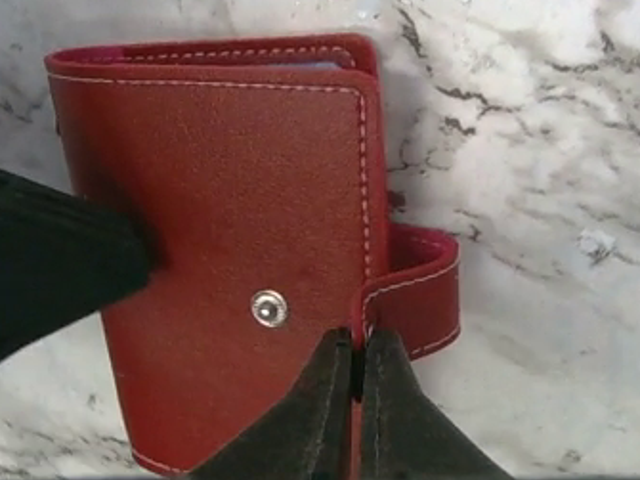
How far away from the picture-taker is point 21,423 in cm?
23.8

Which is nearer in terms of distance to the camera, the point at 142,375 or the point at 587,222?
the point at 587,222

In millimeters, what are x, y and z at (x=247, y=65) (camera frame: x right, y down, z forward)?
(-15, -37, 161)

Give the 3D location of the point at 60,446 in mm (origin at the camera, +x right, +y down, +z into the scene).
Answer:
(-79, 63, 236)

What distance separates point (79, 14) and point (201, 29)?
1.19 inches

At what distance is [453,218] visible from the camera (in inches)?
6.40

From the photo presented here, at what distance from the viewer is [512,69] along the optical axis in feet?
0.479

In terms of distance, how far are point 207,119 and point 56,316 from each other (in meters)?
0.050

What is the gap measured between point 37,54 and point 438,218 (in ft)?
0.334

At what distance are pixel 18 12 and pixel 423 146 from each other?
0.326 feet

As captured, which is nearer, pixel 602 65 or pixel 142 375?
pixel 602 65

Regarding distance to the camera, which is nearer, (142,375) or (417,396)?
(417,396)

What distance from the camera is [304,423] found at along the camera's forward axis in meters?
0.096

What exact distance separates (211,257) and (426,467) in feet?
0.310

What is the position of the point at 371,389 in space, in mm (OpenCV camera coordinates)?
(8, 22, 110)

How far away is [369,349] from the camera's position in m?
0.132

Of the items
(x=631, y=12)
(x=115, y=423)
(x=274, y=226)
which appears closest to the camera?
(x=631, y=12)

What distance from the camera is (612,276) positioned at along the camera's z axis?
0.509ft

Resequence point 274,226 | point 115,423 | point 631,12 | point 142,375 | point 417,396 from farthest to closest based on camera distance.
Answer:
point 115,423
point 142,375
point 274,226
point 631,12
point 417,396

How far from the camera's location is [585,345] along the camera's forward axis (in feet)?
0.536

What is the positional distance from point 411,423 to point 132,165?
9.5 centimetres

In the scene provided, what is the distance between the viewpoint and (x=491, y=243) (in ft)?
0.530

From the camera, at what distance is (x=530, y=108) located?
0.485 feet
